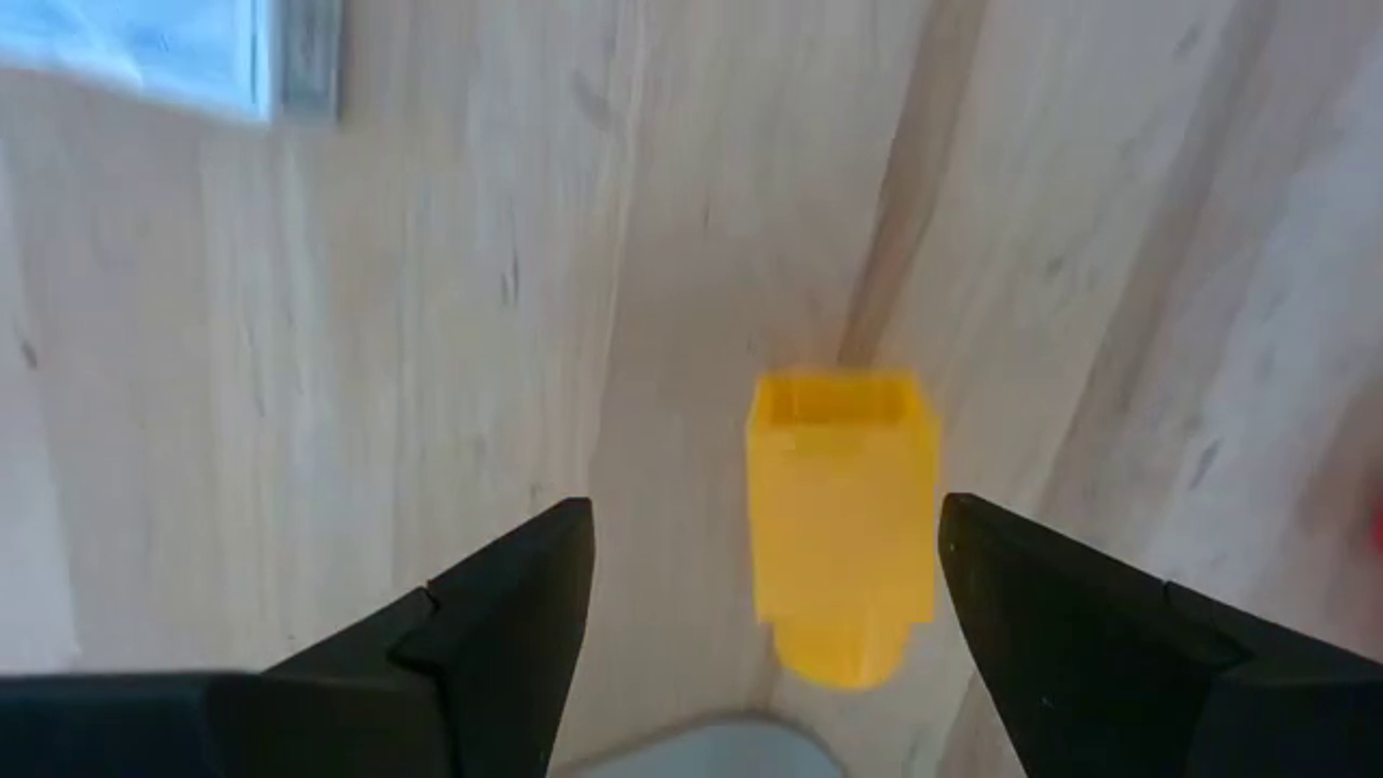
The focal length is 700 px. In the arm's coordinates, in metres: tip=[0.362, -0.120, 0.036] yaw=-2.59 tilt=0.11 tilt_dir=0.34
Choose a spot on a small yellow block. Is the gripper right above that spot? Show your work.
Small yellow block: pixel (843, 446)
Where the gripper would land: (763, 481)
Offset right in the picture ≈ 0.014 m
Offset up in the picture ≈ 0.007 m
Picture right, in the arm's axes = (cos(yaw), sin(yaw)) = (cos(-2.59), sin(-2.59)) = (-0.852, -0.524)
Picture up, in the arm's axes = (-sin(yaw), cos(yaw)) = (0.524, -0.852)
Move = offset right * picture right + offset up * picture up = 0.014 * (-0.852, -0.524) + 0.007 * (0.524, -0.852) = (-0.008, -0.013) m
Goal = tip + move = (0.362, -0.120) + (-0.008, -0.013) = (0.354, -0.133) m
Length of the move = sqrt((-0.008)^2 + (-0.013)^2) = 0.015 m
Lined up (within 0.02 m)? 0.015 < 0.02, so yes
